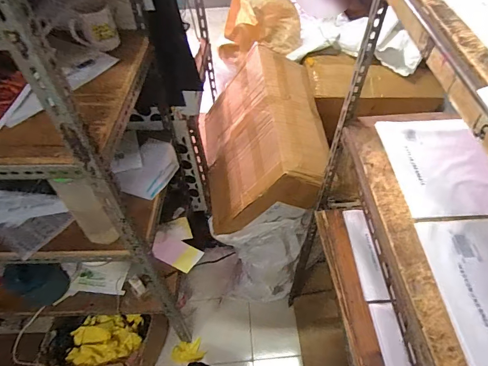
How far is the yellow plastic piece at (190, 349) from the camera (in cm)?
151.9
